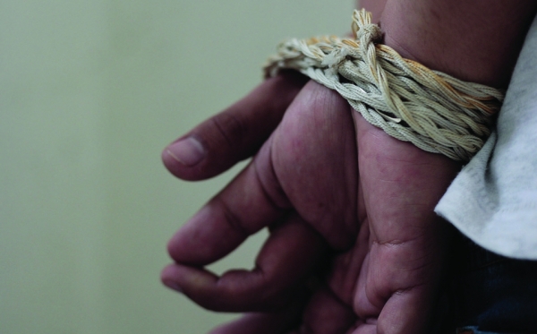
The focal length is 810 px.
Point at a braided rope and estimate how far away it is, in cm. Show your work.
Pixel: (395, 89)
Opposite edges: (287, 40), (490, 133)
Span in pixels = sqrt((490 - 287)^2 + (133 - 40)^2) = 223 px
True span ≈ 9.3 cm
Distance from the camera = focal length * true span / span in pixels = 810 * 9.3 / 223 = 33.8 cm
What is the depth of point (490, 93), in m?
0.34
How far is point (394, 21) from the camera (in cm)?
34.4
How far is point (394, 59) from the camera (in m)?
0.34
